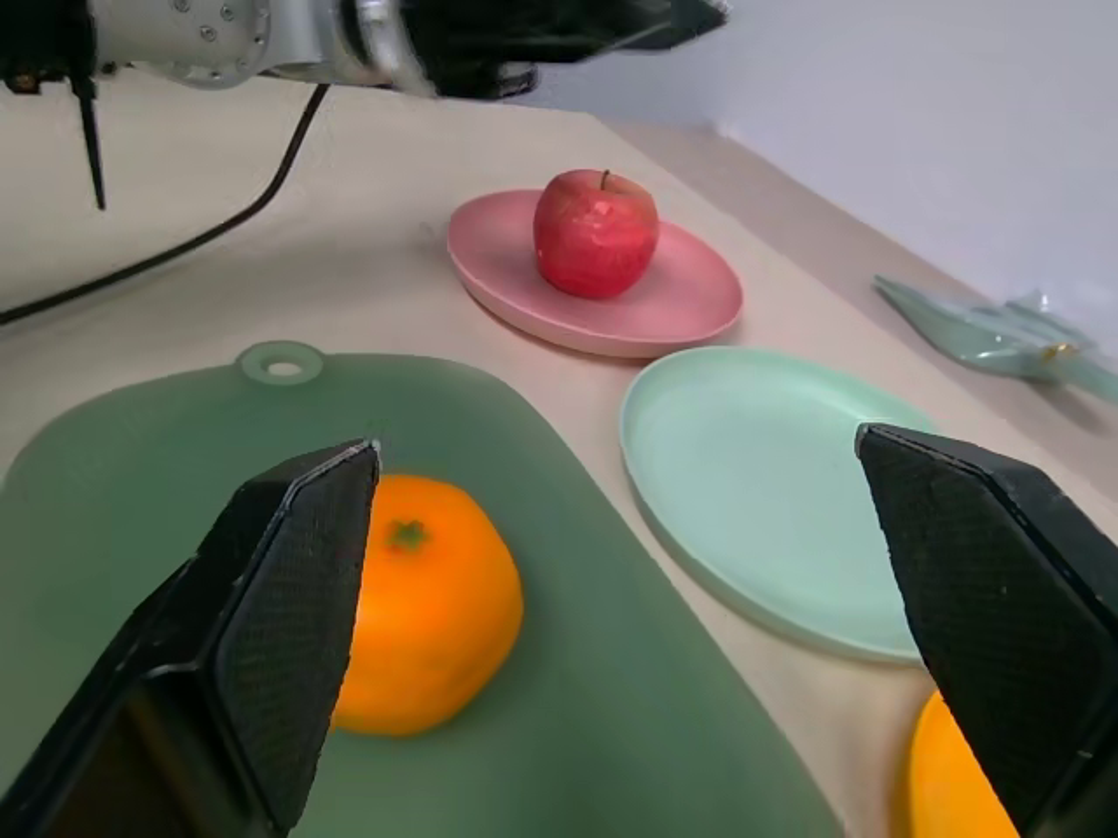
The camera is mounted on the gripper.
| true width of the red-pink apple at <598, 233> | 0.077m |
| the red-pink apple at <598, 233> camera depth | 0.404m |
